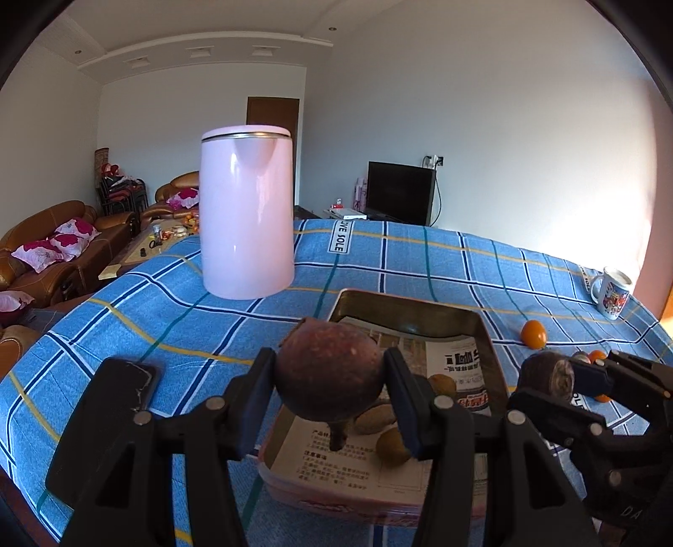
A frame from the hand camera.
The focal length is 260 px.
Prompt: Could you tell me how far apart the phone seen at column 120, row 390 and the tall pink kettle seen at column 246, row 162 really are? No need to be exact.
Response: 26cm

Prompt: check: width of the round purple-brown sweet potato seen at column 328, row 371 < 2.5cm? (yes/no)
Response: no

Prompt: Of the tall pink kettle and the round purple-brown sweet potato seen at column 328, row 371, which is a longer way from the camera?
Response: the tall pink kettle

